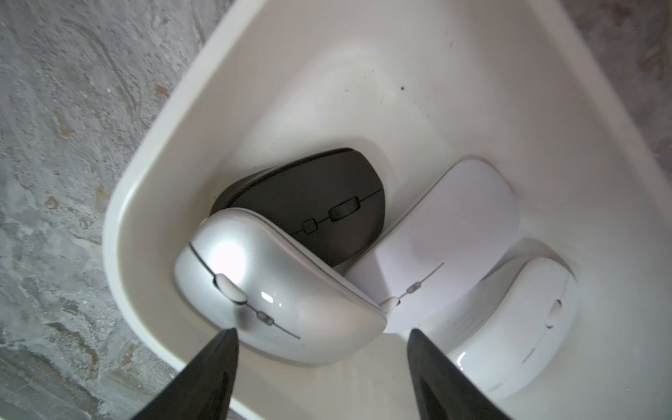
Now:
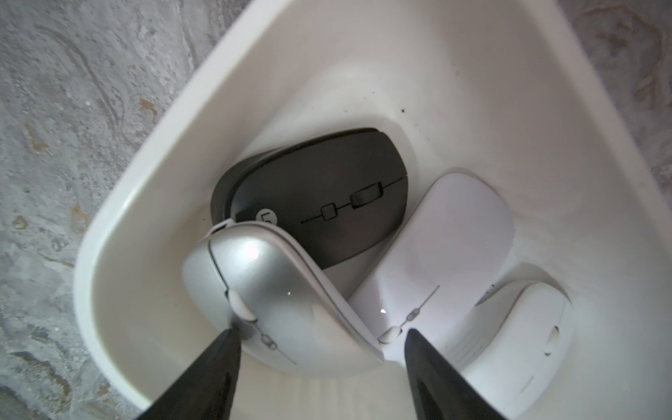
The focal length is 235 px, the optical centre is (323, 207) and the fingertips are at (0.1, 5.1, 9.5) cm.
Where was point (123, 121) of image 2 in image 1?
[140, 107]
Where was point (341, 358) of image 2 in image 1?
[341, 327]
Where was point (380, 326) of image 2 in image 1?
[381, 295]
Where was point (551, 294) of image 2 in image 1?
[553, 269]
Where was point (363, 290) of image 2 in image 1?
[361, 265]
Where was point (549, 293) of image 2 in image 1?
[551, 267]
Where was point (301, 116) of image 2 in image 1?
[303, 97]
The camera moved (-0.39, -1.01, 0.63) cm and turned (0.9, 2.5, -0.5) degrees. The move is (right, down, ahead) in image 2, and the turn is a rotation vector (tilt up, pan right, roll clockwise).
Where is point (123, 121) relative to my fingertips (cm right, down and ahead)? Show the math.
Same point in image 1: (140, 107)
Lens distortion: small
Without the rotation = (140, 107) rotated by (-0.9, -2.5, 0.5) degrees = (125, 106)
Disparity in y = 106 - 121 = -15 px
Pixels from centre = 106 - 207 = -101 px
Depth = (focal length * move down - pixels from centre * move ahead) / disparity = (235 * (-1.01) - (-101) * 0.63) / (-15) = (-237.35 - (-63.63)) / (-15) = -173.72 / (-15) = 11.6 cm
Right of the camera ~ -9.9 cm
Down from the camera ~ -3.9 cm
Offset = (right, down, depth) - fingertips = (-9.9, -3.9, 11.6) - (0.1, 5.1, 9.5) = (-10.0, -9.0, 2.1) cm
Between the fingers? no
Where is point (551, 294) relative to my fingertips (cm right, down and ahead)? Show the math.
Same point in image 1: (553, 269)
Lens distortion: small
Without the rotation = (553, 269) rotated by (-0.9, -2.5, 0.5) degrees = (534, 272)
Disparity in y = 272 - 294 = -22 px
Pixels from centre = 272 - 207 = 65 px
Depth = (focal length * move down - pixels from centre * move ahead) / disparity = (235 * (-1.01) - 65 * 0.63) / (-22) = (-237.35 - 40.95) / (-22) = -278.3 / (-22) = 12.7 cm
Right of the camera ~ 12.4 cm
Down from the camera ~ 4.4 cm
Offset = (right, down, depth) - fingertips = (12.4, 4.4, 12.7) - (0.1, 5.1, 9.5) = (12.3, -0.7, 3.2) cm
Between the fingers? no
